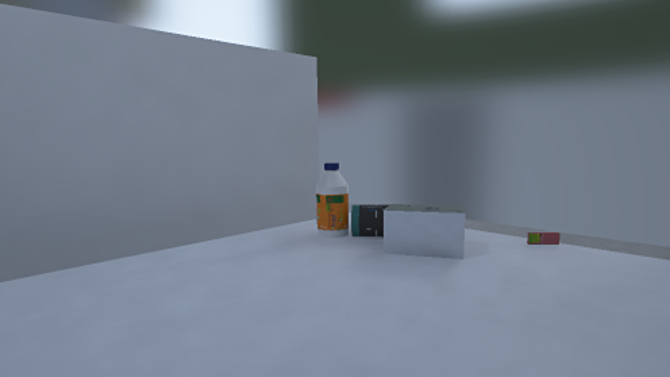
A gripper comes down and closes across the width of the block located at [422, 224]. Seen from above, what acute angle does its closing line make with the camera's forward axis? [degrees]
18
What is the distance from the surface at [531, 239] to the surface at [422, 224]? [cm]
22.5
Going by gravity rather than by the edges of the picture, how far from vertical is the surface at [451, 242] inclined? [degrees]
0
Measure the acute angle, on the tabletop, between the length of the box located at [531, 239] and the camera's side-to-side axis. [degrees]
4
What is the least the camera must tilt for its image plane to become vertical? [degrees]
7
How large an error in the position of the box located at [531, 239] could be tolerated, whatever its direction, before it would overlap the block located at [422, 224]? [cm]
12.5
